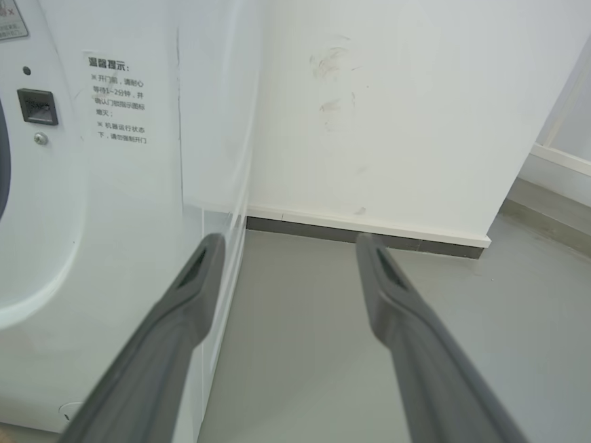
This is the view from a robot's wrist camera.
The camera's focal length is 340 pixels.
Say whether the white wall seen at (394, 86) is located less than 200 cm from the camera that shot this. yep
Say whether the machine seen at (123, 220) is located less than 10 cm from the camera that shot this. nope
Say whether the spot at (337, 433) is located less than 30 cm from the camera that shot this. nope
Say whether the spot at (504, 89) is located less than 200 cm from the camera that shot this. yep
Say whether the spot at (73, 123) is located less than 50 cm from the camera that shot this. yep
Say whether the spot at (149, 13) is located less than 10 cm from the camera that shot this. nope
